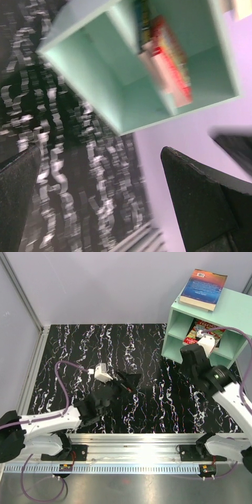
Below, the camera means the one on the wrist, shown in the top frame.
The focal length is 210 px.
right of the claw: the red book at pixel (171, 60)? Yep
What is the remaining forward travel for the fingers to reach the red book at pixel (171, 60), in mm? 281 millimetres
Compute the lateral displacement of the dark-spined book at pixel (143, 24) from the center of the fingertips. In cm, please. Right by 8 centimetres
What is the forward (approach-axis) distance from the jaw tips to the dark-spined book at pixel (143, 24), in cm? 38 centimetres
